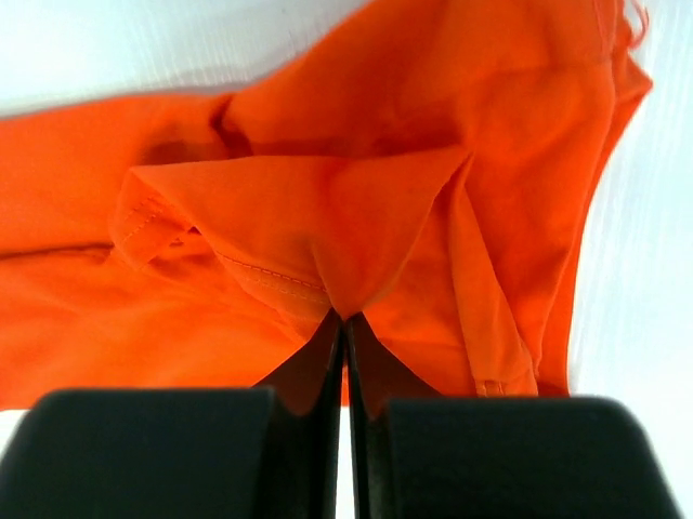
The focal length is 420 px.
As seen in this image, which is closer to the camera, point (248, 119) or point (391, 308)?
point (248, 119)

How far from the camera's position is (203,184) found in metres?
0.153

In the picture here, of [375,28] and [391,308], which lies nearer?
[375,28]

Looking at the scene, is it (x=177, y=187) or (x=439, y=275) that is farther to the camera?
(x=439, y=275)

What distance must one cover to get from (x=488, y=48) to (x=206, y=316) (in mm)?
182

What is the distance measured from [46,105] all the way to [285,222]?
136mm

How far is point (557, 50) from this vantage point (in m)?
0.124

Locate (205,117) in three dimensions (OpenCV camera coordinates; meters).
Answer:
(-0.057, -0.059, 0.168)

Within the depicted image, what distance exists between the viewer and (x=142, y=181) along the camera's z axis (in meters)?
0.176

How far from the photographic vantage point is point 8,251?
0.745 feet

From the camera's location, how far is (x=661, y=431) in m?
0.238

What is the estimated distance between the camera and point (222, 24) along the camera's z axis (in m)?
0.163

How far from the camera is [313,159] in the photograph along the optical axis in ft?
0.518

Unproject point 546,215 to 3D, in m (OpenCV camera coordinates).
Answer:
(0.074, -0.019, 0.157)

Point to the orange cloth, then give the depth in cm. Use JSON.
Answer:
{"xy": [357, 195], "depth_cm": 15.2}

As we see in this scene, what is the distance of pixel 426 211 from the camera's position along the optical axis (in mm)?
150

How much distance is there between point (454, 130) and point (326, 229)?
58 mm

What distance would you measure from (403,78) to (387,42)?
13 millimetres
